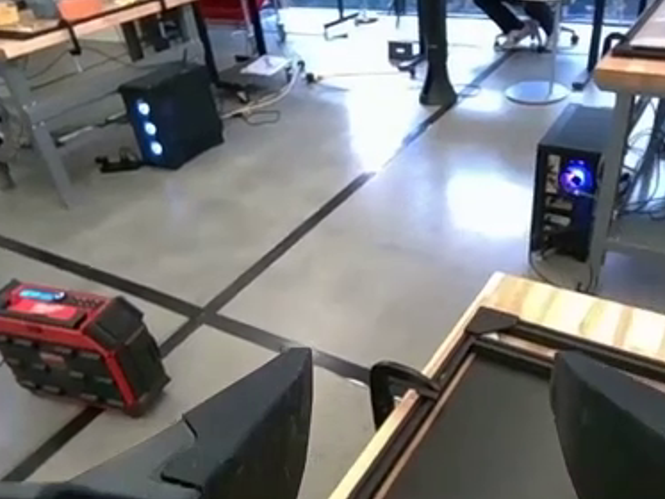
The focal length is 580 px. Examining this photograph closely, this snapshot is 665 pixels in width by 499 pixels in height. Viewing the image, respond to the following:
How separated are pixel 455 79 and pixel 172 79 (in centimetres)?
205.1

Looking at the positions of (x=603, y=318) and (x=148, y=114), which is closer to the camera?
(x=603, y=318)

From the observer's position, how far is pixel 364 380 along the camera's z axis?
1.893 metres

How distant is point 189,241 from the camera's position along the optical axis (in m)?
2.794

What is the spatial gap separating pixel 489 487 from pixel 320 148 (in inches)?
118.91

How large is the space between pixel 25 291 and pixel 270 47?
12.102 ft

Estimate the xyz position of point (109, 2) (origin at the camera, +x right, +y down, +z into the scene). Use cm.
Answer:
(-117.9, -131.4, 324.7)

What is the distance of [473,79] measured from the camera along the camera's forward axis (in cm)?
423.0

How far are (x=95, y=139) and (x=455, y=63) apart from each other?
8.795 feet

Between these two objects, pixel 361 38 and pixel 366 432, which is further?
pixel 361 38

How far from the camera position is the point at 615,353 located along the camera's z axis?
73.3 centimetres

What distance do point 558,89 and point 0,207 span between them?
3523 millimetres

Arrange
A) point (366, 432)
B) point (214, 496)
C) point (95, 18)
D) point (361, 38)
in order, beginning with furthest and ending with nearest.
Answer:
1. point (361, 38)
2. point (95, 18)
3. point (366, 432)
4. point (214, 496)

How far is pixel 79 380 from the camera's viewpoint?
184.9 cm

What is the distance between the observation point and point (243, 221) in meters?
2.896

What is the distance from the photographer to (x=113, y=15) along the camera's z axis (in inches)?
123.81

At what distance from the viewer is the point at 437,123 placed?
142.32 inches

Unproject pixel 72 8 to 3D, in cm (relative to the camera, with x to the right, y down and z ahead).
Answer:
(-133.7, -124.6, 316.2)

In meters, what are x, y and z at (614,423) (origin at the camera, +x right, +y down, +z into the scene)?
(0.040, 0.025, 0.078)

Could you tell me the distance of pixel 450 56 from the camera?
15.507ft

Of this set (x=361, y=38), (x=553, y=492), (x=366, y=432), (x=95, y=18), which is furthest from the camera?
(x=361, y=38)

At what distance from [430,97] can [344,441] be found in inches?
109.50

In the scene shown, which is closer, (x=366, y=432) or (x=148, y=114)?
(x=366, y=432)
